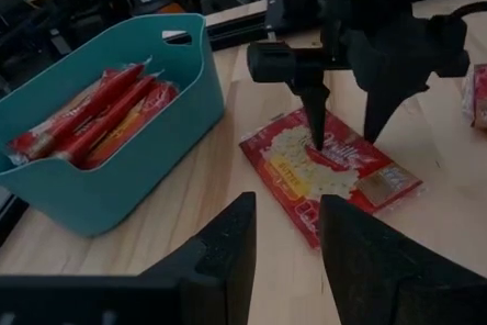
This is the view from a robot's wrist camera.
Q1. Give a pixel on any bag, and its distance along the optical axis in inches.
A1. column 325, row 172, 13.2 inches

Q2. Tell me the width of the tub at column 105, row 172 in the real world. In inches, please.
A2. 9.4 inches

